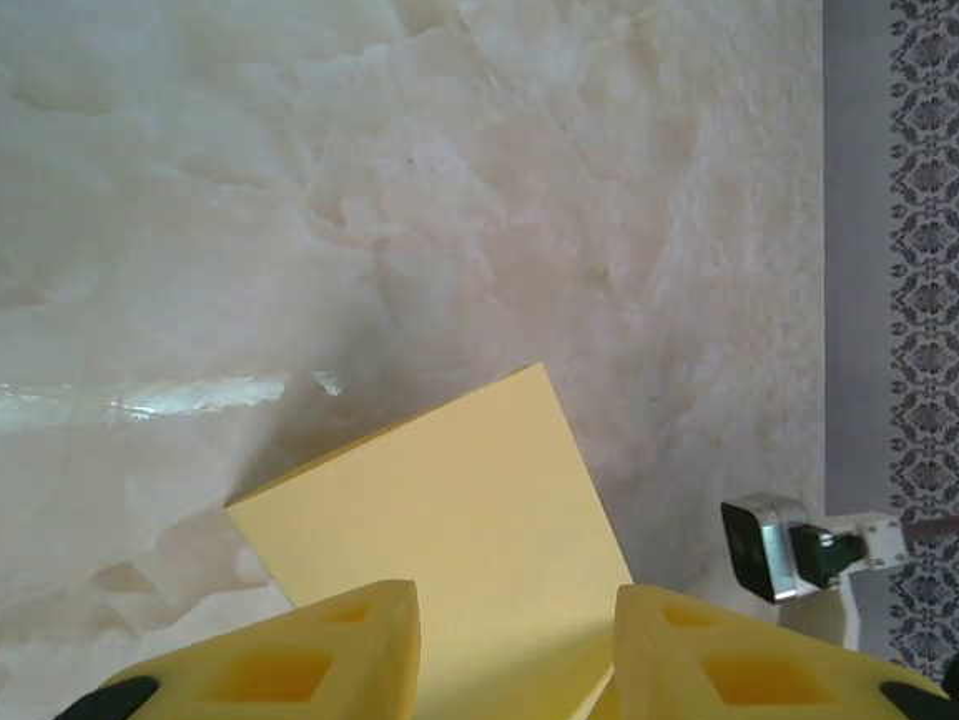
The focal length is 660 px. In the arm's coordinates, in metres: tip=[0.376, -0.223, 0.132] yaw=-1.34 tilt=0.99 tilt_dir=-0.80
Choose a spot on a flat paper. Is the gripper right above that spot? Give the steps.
Flat paper: pixel (441, 503)
Going straight down, the gripper lands at: (155, 505)
Error right in the image ≈ 0.048 m
Error up in the image ≈ 0.000 m
Image right, in the arm's axes = (cos(yaw), sin(yaw)) = (cos(-1.34), sin(-1.34)) = (0.229, -0.973)
Image up, in the arm's axes = (-sin(yaw), cos(yaw)) = (0.973, 0.229)
Move = error right × image right + error up × image up = 0.048 × (0.229, -0.973) + 0.000 × (0.973, 0.229) = (0.011, -0.047) m
Goal = tip + move = (0.376, -0.223) + (0.011, -0.047) = (0.387, -0.270) m
Length of the move = √(0.011² + (-0.047)²) = 0.048 m
Lined up (within 0.02 m)? 0.048 ≥ 0.02, so no
